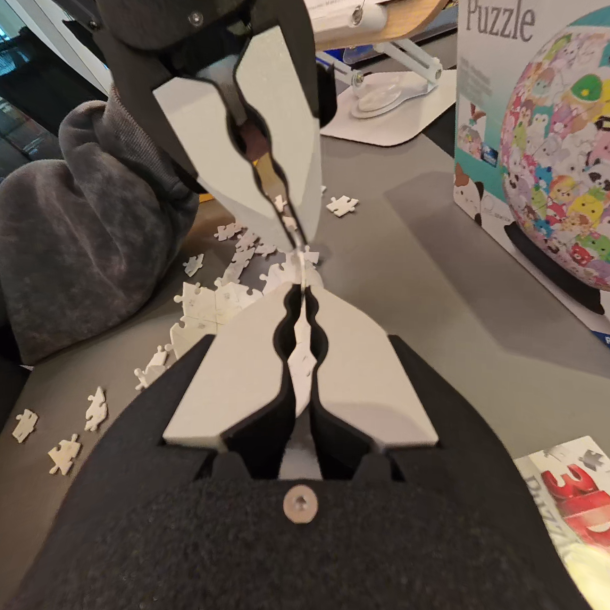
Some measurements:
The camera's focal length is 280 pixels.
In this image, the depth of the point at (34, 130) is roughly 335 centimetres.
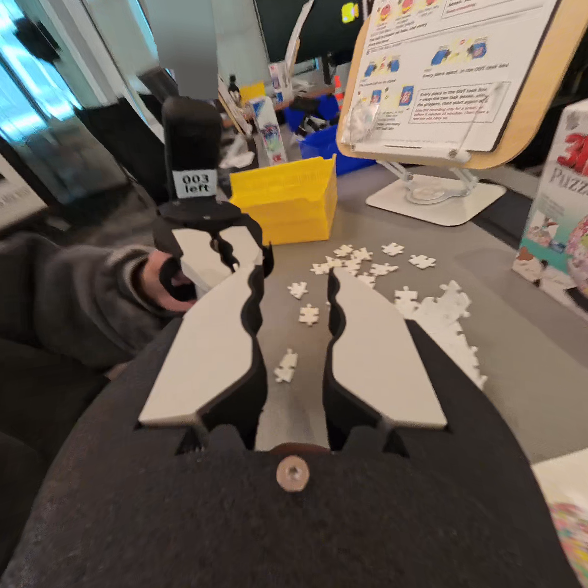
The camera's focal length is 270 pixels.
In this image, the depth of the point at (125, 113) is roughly 121 centimetres.
